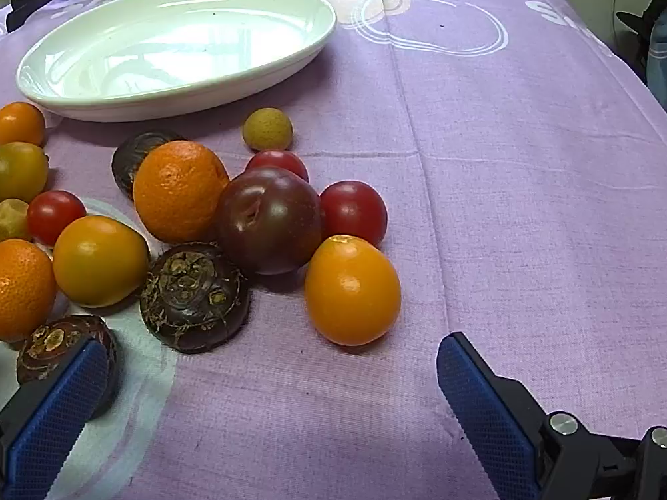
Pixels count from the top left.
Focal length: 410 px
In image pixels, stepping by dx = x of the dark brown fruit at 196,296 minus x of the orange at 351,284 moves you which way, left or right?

left

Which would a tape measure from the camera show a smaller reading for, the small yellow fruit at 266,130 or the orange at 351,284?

the orange

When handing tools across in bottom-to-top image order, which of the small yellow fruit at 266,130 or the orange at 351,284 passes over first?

the orange

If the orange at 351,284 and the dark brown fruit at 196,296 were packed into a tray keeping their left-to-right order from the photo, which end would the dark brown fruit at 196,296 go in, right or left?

left

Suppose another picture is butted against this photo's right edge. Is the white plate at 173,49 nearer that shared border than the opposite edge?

no

